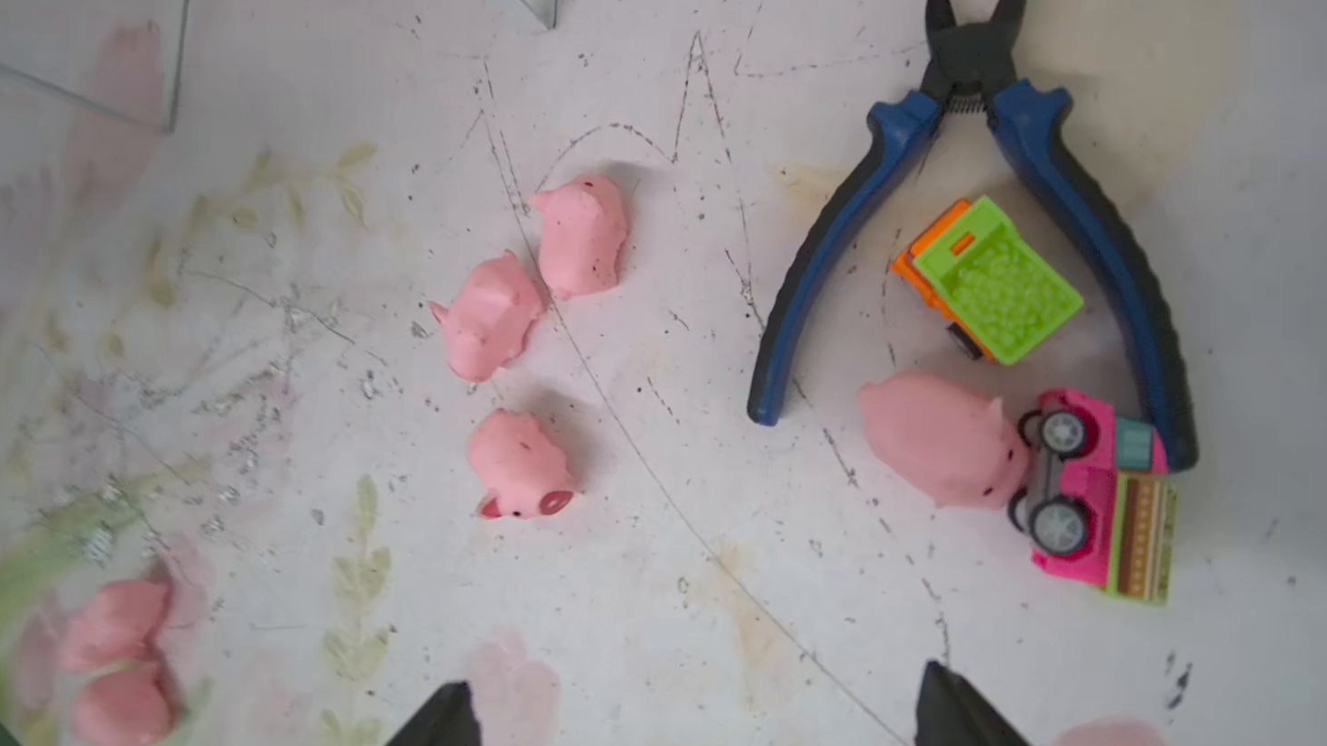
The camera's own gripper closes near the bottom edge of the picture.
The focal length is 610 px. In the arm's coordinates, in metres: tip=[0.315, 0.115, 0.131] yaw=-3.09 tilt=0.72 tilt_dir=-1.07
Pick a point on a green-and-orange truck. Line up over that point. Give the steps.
Green-and-orange truck: at (993, 291)
Where the gripper would land: (821, 590)
Error right in the image ≈ 0.054 m
Error up in the image ≈ 0.082 m
Image right, in the arm's axes = (cos(yaw), sin(yaw)) = (cos(-3.09), sin(-3.09)) = (-0.999, -0.052)
Image up, in the arm's axes = (-sin(yaw), cos(yaw)) = (0.052, -0.999)
Move = error right * image right + error up * image up = 0.054 * (-0.999, -0.052) + 0.082 * (0.052, -0.999) = (-0.050, -0.085) m
Goal = tip + move = (0.315, 0.115) + (-0.050, -0.085) = (0.265, 0.030) m
Length of the move = sqrt((-0.050)^2 + (-0.085)^2) = 0.099 m
Lined up to begin with (within 0.02 m)? 0.099 >= 0.02, so no
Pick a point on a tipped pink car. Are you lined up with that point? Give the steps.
Tipped pink car: at (1097, 508)
Where the gripper would land: (821, 590)
Error right in the image ≈ 0.075 m
Error up in the image ≈ 0.028 m
Image right, in the arm's axes = (cos(yaw), sin(yaw)) = (cos(-3.09), sin(-3.09)) = (-0.999, -0.052)
Image up, in the arm's axes = (-sin(yaw), cos(yaw)) = (0.052, -0.999)
Move = error right * image right + error up * image up = 0.075 * (-0.999, -0.052) + 0.028 * (0.052, -0.999) = (-0.073, -0.032) m
Goal = tip + move = (0.315, 0.115) + (-0.073, -0.032) = (0.242, 0.083) m
Length of the move = sqrt((-0.073)^2 + (-0.032)^2) = 0.080 m
Lined up (within 0.02 m)? 0.080 >= 0.02, so no
